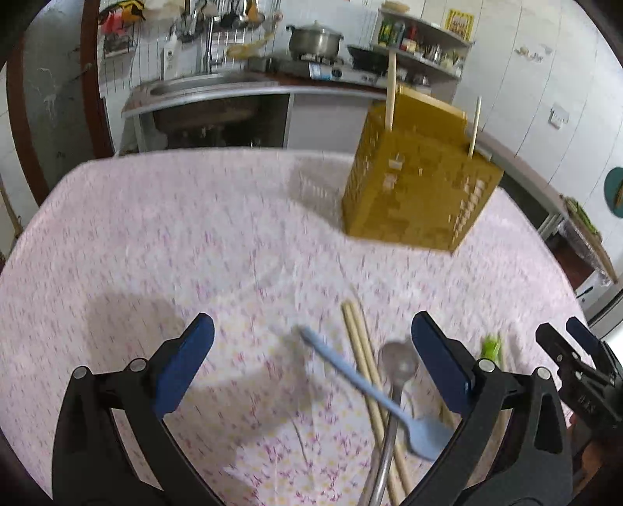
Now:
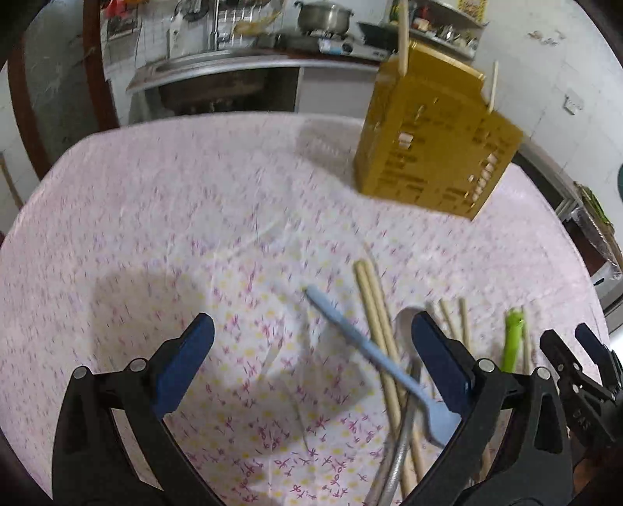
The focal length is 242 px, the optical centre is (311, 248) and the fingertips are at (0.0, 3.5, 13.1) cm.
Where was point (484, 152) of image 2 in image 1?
[464, 193]
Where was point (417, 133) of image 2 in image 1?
[400, 180]
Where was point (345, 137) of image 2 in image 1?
[334, 178]
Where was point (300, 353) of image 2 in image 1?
[296, 383]
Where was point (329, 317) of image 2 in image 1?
[321, 352]
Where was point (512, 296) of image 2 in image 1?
[489, 323]
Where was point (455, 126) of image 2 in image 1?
[436, 171]
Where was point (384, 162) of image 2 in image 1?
[369, 208]
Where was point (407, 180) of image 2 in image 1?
[390, 222]
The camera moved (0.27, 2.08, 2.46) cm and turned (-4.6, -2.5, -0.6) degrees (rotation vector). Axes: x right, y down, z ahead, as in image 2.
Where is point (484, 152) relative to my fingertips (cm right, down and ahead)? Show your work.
Match in image 1: (464, 193)
Lens distortion: too large to triangulate
Estimated depth ≈ 17.5 cm
Right of the camera ≈ 16.8 cm
Down from the camera ≈ -9.2 cm
Offset = (right, down, depth) − fingertips = (16.8, -9.2, 17.5) − (0.0, 3.5, 13.1) = (16.8, -12.7, 4.4) cm
Between the fingers? no
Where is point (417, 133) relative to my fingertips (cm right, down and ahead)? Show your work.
Match in image 1: (400, 180)
Lens distortion: too large to triangulate
Estimated depth ≈ 17.6 cm
Right of the camera ≈ 9.2 cm
Down from the camera ≈ -9.9 cm
Offset = (right, down, depth) − fingertips = (9.2, -9.9, 17.6) − (0.0, 3.5, 13.1) = (9.2, -13.4, 4.5) cm
Between the fingers? no
